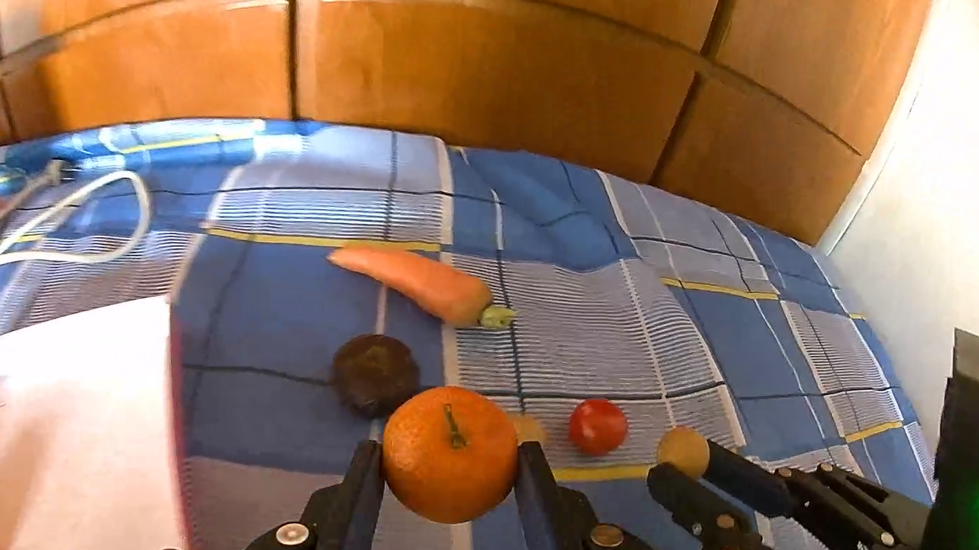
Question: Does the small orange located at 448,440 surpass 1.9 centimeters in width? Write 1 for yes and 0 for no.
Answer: 1

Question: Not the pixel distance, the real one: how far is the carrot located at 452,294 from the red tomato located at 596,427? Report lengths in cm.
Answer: 10.4

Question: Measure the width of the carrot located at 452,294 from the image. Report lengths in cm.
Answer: 2.7

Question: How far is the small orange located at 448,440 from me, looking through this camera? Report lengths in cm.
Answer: 10.7

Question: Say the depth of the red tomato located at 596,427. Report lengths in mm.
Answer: 198

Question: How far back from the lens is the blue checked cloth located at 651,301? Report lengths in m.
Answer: 0.272

